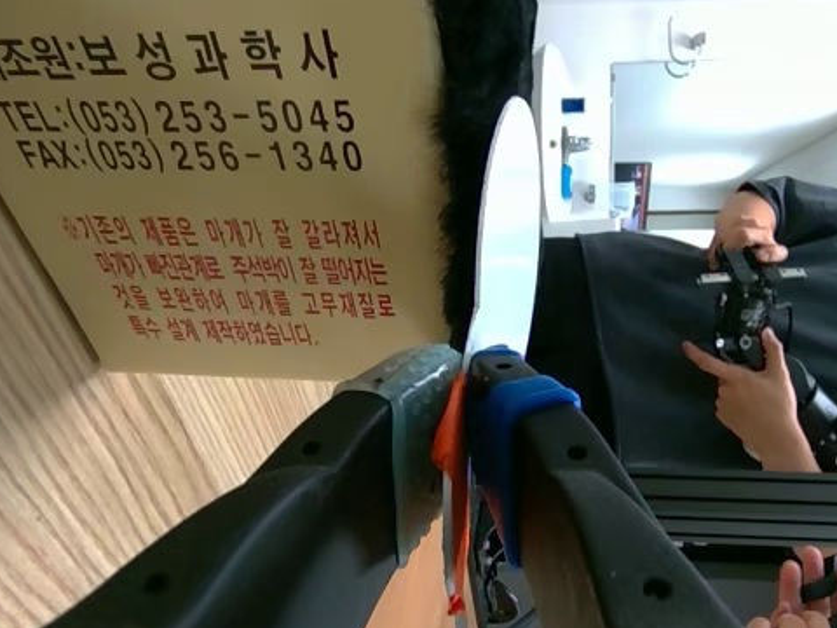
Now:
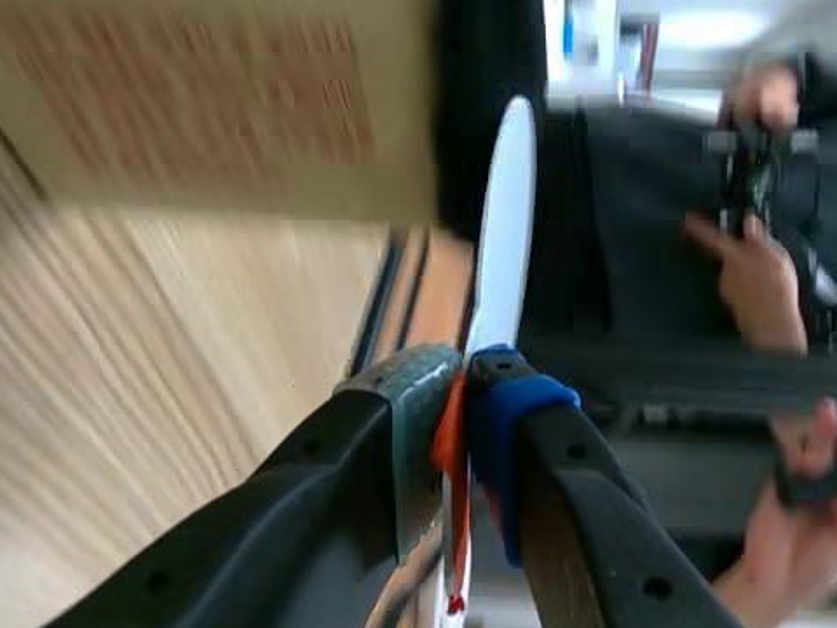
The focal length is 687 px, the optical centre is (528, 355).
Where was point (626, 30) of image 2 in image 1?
[620, 173]
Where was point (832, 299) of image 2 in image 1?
[834, 419]
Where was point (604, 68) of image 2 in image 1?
[601, 208]
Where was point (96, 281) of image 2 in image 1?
[135, 435]
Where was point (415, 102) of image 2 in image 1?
[430, 281]
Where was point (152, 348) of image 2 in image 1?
[180, 495]
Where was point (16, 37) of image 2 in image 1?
[95, 237]
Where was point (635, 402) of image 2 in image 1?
hidden
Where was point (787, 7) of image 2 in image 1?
[768, 149]
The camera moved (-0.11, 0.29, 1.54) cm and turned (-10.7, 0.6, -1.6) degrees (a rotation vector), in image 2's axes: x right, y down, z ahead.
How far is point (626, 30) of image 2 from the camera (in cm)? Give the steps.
Match in image 1: (620, 173)
Lens distortion: small
Without the rotation = (620, 173) rotated by (10.7, -0.6, 1.6) degrees = (626, 30)
Disparity in x = 626 - 626 = 0 px, too small to triangulate
Estimated depth: about 253.1 cm
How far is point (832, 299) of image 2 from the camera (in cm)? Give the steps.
Match in image 1: (834, 419)
Lens distortion: small
Without the rotation = (834, 419) rotated by (10.7, -0.6, 1.6) degrees = (825, 299)
Disparity in x = 825 - 832 = -7 px, too small to triangulate
Estimated depth: about 86.0 cm
